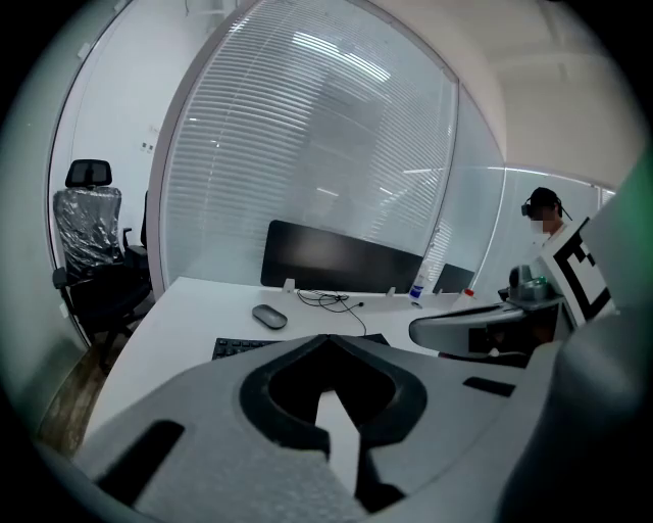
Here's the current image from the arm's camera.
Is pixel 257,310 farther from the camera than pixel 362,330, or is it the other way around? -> pixel 362,330
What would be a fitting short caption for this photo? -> Gripper's fisheye view of an office desk
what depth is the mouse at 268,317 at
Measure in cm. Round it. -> around 39 centimetres
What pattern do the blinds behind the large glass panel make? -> They make a pattern of narrow horizontal stripes.
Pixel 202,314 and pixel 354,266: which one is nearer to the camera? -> pixel 202,314
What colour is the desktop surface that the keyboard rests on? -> The desktop surface is white.
